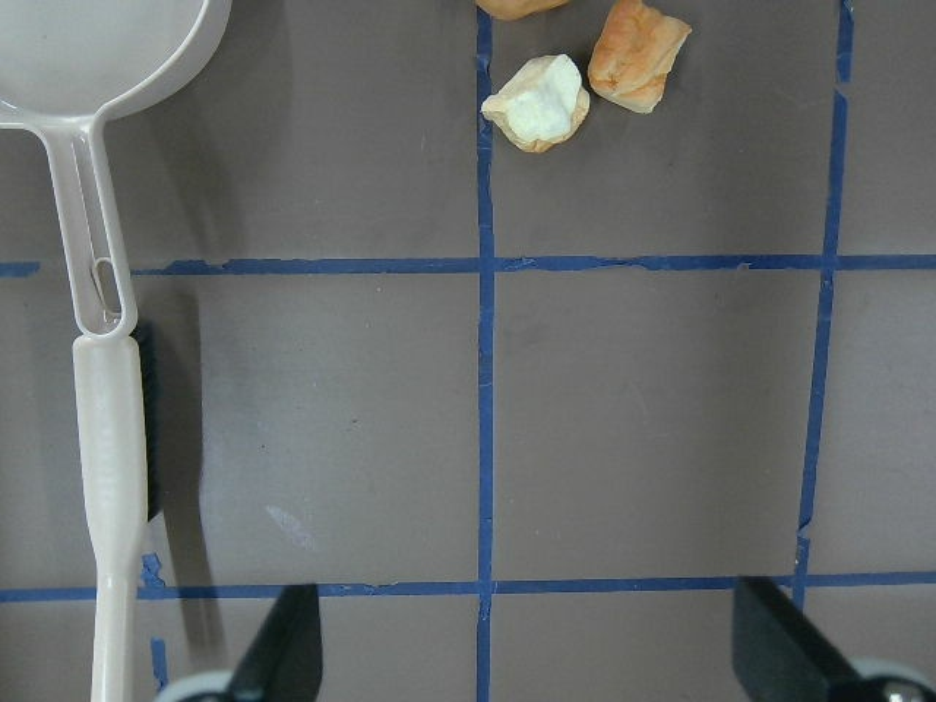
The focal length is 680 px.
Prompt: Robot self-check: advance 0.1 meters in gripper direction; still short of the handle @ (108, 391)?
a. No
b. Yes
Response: b

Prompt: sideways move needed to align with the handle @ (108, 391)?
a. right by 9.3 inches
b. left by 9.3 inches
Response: b

